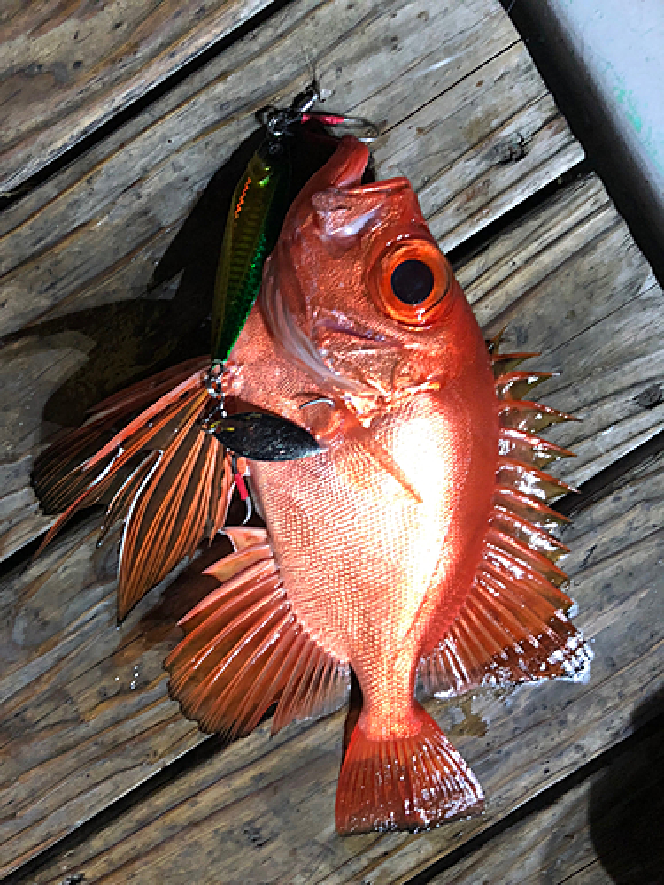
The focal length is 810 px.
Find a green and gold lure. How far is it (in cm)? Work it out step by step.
Position in the image: (248, 264)
Edges: (238, 452), (308, 87)
Size in pixels = √((308 - 238)² + (452 - 87)²) = 372 px
Real size ≈ 15.9 cm
Distance from the camera = focal length · real size / size in pixels = 810 · 15.9 / 372 = 34.6 cm
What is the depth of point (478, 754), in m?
0.426
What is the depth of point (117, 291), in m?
0.386
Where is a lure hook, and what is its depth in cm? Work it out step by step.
Position in the image: (307, 114)
Edges: (259, 110), (376, 126)
Size in pixels = √((376 - 259)² + (126 - 110)²) = 118 px
Real size ≈ 5.4 cm
Distance from the camera = focal length · real size / size in pixels = 810 · 5.4 / 118 = 37.1 cm
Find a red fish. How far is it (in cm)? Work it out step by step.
Position in the image: (356, 508)
Edges: (340, 142), (383, 827)
Size in pixels = √((383 - 340)² + (827 - 142)²) = 686 px
Real size ≈ 30.4 cm
Distance from the camera = focal length · real size / size in pixels = 810 · 30.4 / 686 = 35.9 cm
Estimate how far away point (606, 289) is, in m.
0.409
